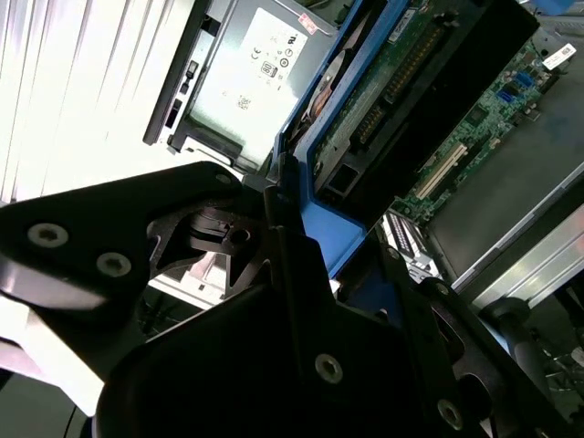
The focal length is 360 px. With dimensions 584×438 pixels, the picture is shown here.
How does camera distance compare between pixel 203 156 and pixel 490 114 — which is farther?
pixel 490 114

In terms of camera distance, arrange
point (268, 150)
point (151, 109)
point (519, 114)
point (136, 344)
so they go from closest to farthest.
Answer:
point (136, 344), point (151, 109), point (268, 150), point (519, 114)

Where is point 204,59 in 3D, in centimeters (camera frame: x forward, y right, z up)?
(27.8, -6.6, 12.2)

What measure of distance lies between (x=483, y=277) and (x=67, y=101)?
543 mm

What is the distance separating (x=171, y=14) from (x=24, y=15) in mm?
175

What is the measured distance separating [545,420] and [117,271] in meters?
0.104

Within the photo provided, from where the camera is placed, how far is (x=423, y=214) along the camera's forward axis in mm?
502

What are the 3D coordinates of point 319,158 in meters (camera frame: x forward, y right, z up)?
(0.149, 0.012, 0.024)

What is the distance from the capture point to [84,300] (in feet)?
0.209

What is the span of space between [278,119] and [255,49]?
0.057m

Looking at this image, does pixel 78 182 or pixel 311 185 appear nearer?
pixel 311 185

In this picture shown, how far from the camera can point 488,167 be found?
44.1 cm

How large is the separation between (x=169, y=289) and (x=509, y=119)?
22.39 inches

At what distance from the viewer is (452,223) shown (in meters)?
0.452

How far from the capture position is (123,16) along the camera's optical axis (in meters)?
0.416

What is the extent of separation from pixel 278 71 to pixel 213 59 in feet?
0.172

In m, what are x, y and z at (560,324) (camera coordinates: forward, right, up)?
(1.682, 1.272, -0.505)

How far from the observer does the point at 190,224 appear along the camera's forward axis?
4.12 inches

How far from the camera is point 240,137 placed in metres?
0.316

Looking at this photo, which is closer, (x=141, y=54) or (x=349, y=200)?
(x=349, y=200)

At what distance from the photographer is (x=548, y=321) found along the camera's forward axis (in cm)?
168.4

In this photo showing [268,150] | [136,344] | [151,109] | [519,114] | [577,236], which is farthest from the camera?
[577,236]

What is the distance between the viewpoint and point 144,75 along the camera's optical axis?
0.447 meters
